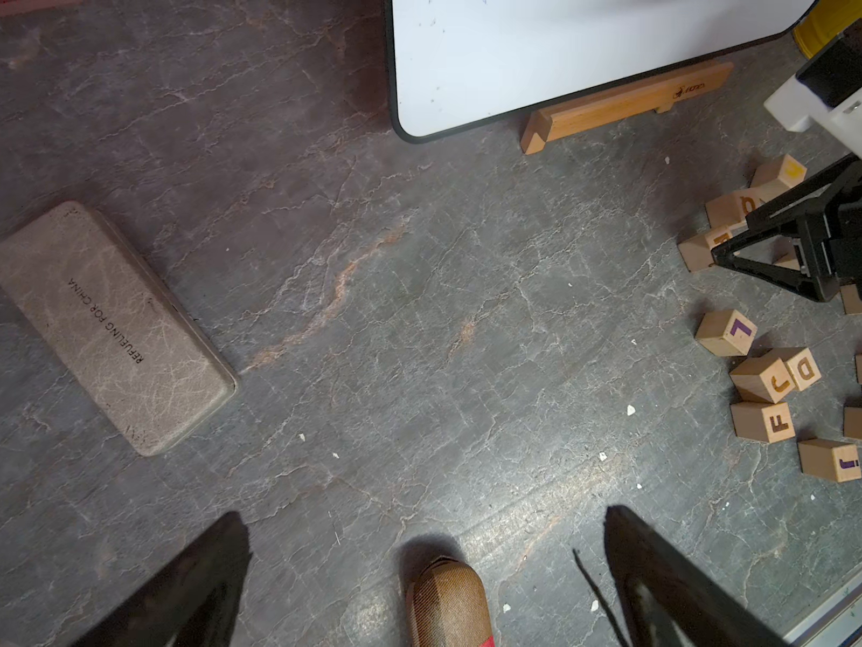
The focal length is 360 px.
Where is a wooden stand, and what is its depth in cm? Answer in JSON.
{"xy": [654, 93], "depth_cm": 30.5}
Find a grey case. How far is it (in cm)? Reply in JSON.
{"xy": [90, 295], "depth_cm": 23.6}
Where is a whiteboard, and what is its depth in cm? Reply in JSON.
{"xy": [481, 57], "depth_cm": 23.9}
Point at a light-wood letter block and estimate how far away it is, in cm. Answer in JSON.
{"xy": [726, 333], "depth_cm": 32.8}
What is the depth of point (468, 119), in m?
0.273
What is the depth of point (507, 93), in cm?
26.8
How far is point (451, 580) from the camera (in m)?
0.262
